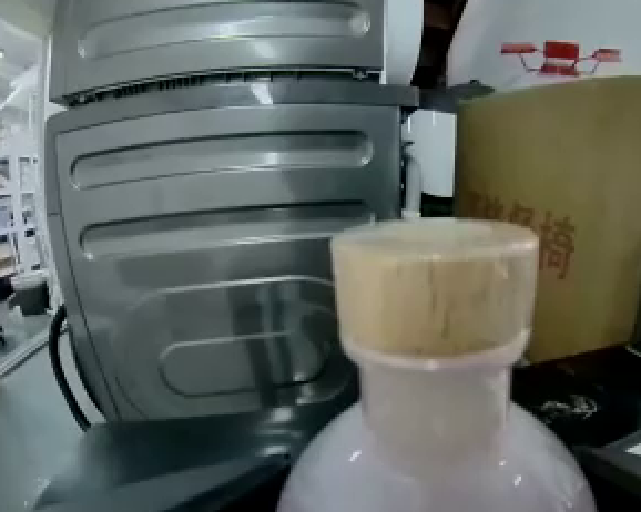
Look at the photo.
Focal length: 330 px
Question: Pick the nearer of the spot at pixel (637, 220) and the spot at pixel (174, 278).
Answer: the spot at pixel (637, 220)

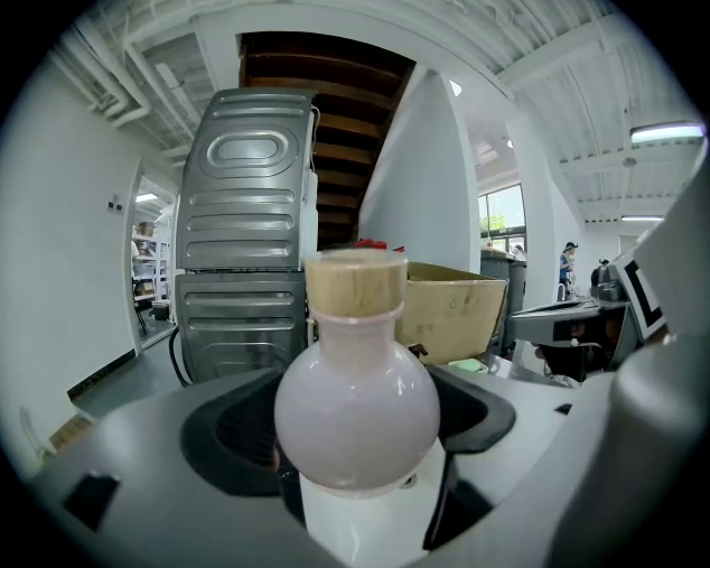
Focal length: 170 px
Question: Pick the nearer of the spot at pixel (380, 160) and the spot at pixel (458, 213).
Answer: the spot at pixel (458, 213)

